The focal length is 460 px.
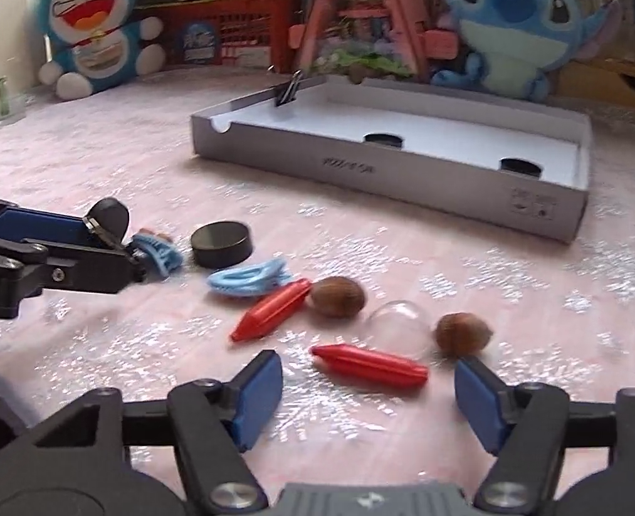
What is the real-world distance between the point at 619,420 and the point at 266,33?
711 millimetres

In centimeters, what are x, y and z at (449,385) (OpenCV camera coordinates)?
(4.9, 4.9, 16.7)

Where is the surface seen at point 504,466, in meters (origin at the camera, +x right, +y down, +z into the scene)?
(0.028, 0.032, 0.062)

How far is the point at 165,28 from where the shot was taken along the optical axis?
28.70 inches

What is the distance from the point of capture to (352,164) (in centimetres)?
30.1

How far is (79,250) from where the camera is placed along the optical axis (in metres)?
0.183

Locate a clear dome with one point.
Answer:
(402, 328)

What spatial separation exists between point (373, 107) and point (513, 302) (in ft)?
1.167

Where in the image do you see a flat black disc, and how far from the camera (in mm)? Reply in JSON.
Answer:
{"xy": [222, 245], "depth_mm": 236}

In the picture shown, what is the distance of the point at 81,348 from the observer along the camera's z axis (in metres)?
0.186

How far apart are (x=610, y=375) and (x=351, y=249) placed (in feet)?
0.478

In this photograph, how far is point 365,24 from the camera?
0.516 m

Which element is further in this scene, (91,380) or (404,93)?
(404,93)

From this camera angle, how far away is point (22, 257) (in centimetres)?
15.3

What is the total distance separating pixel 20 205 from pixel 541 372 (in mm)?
368

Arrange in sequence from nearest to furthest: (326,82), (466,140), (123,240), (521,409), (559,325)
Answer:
1. (521,409)
2. (559,325)
3. (123,240)
4. (466,140)
5. (326,82)

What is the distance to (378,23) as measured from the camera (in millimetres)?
506

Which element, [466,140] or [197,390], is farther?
[466,140]

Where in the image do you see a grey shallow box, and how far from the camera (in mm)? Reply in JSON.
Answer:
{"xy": [397, 167], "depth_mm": 286}

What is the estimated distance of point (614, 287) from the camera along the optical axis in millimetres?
213
